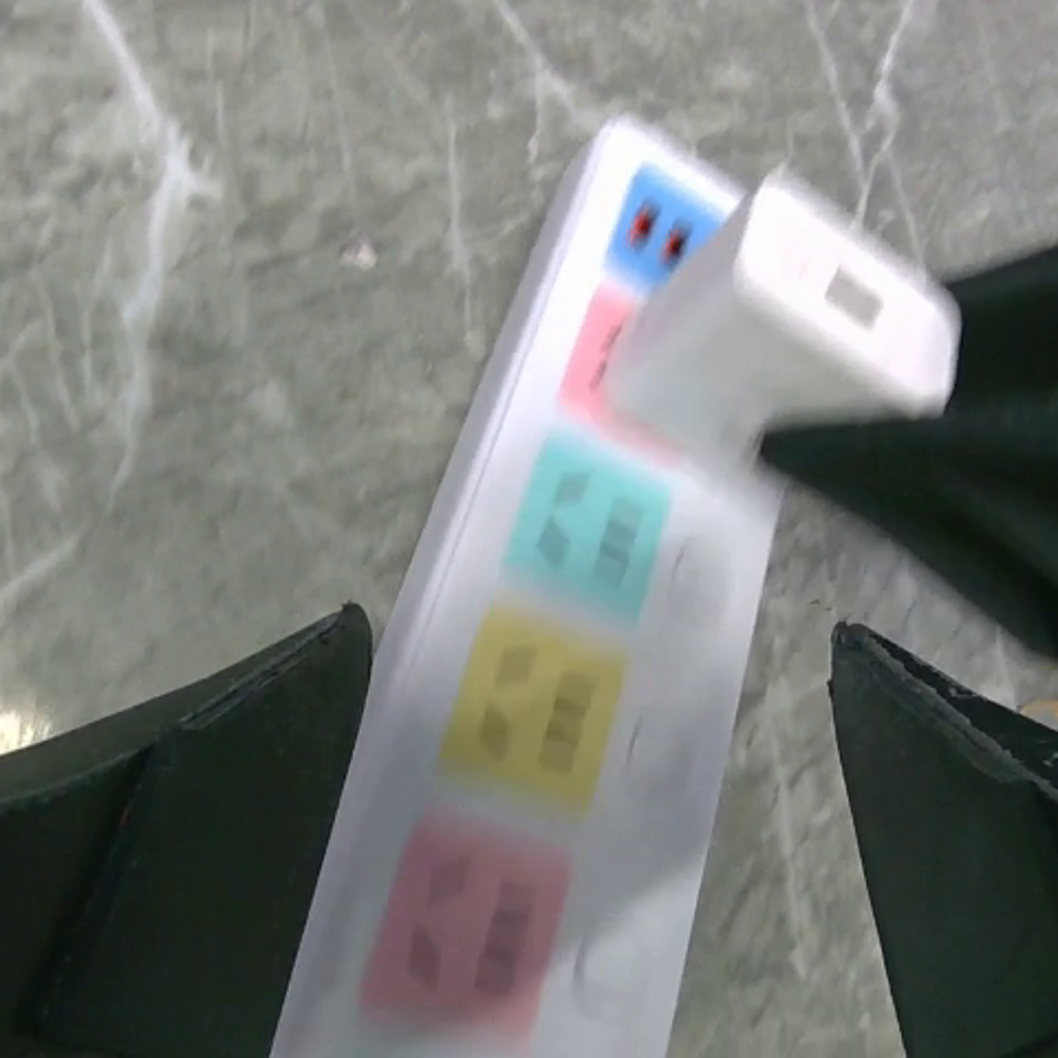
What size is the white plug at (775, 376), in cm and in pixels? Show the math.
Real span ≈ 5.7 cm
Endpoints: (717, 455), (878, 240)
Span in pixels = √((878 − 717)² + (455 − 240)²) = 269 px
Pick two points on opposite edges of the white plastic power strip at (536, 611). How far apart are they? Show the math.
Real span ≈ 8.0 cm
Endpoints: (407, 577), (744, 666)
Span in pixels = √((744 − 407)² + (666 − 577)²) = 349 px
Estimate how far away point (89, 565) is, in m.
0.169
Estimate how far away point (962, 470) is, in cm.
16.6
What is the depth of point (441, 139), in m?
0.233
